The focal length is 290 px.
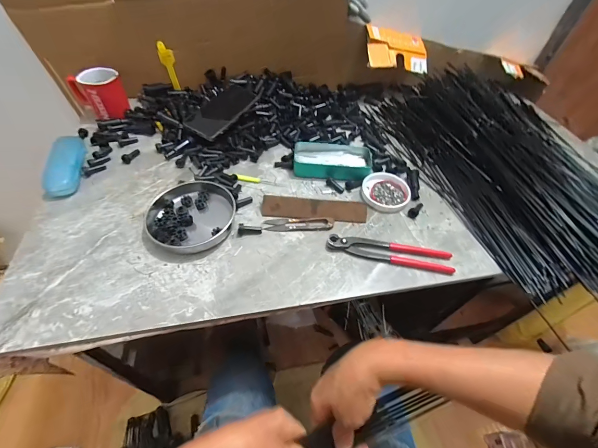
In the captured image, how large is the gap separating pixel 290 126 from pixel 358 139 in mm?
161

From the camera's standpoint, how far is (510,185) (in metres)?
0.534

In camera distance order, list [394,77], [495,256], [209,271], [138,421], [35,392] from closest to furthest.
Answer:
[209,271]
[495,256]
[394,77]
[138,421]
[35,392]

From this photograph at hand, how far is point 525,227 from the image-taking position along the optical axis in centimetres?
48.9

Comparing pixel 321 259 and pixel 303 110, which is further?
pixel 303 110

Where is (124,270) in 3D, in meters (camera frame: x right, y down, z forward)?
(-0.258, 0.068, 0.430)

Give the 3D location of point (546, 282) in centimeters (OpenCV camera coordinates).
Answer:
(38.1, 9.0, 44.8)

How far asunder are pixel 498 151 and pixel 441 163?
0.328 feet

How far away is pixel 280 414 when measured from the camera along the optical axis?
0.329m

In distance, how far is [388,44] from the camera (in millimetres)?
729

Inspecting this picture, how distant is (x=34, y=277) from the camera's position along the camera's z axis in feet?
1.360

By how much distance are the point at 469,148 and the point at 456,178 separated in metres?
0.075

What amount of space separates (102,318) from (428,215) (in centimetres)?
53.9

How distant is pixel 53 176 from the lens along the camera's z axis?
1.671 feet

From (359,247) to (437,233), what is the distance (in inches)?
6.00

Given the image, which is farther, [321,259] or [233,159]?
[233,159]

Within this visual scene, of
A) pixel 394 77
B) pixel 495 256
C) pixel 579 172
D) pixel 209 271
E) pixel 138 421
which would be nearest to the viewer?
pixel 209 271

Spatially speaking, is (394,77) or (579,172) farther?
(394,77)

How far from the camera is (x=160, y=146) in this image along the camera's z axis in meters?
0.603

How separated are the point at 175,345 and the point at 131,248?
0.750 metres

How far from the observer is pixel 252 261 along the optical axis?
45.1cm

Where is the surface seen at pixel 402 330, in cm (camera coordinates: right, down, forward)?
(36.8, 37.5, 102.9)

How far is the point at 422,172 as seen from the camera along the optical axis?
0.604m
